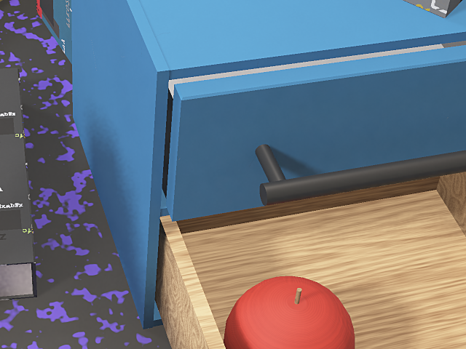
> For this image, is pixel column 295, row 208 less than 100 centimeters away from the camera? (Y/N)
Y.
> Estimate how far pixel column 111, row 251 lies from pixel column 424, row 217 in the physical scene.
20.2 centimeters.
> Work out how far pixel column 170, row 192 is from pixel column 102, row 215.
15.3 centimeters.
> depth from camera for pixel column 186, row 224
68.9 centimeters.
> Need depth of pixel column 111, row 251 from the camera.
69.0 centimeters.
> What's the distance from my viewpoint to pixel column 13, row 174?
68.6 centimeters.
